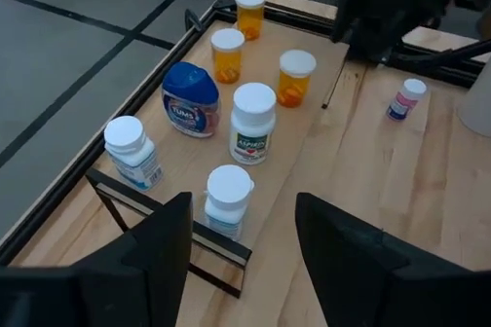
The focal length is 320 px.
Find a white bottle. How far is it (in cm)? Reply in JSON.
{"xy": [130, 146], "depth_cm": 30.9}
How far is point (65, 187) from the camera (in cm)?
51.9
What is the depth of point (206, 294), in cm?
43.9
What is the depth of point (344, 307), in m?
0.075
